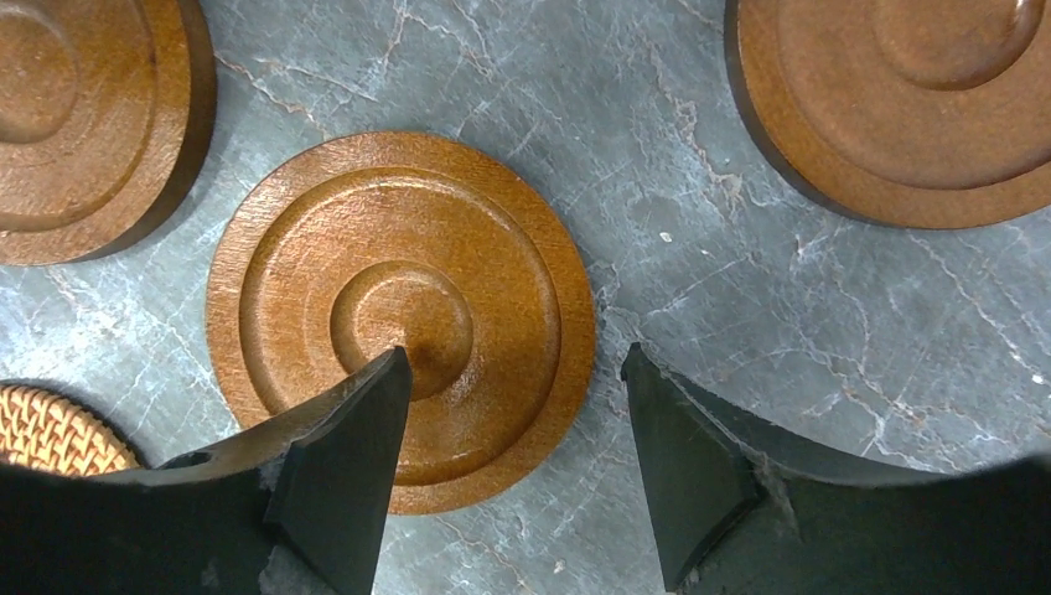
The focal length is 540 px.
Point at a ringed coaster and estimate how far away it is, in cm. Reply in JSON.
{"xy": [395, 244], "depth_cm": 14.8}
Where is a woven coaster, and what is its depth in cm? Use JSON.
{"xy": [56, 440], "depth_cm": 16.7}
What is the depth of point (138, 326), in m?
0.166
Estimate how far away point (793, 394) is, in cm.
15.7
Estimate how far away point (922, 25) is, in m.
0.133
